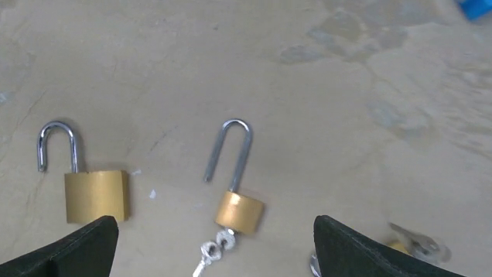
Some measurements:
Q1. fingertips—the brass padlock at pixel (97, 189) distance, in mm? Answer in JSON.
A1. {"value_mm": 140}

